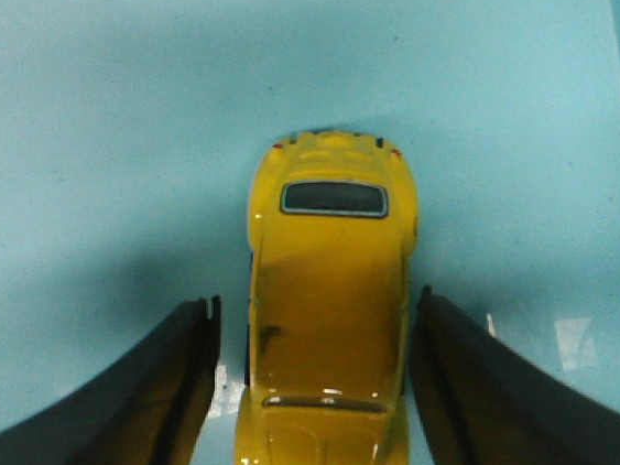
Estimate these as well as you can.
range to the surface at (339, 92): 168 mm
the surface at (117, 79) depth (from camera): 170 mm
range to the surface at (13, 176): 171 mm
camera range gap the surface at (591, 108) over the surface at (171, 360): 69 mm
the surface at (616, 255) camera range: 166 mm
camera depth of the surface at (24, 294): 172 mm
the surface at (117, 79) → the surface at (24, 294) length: 74 mm
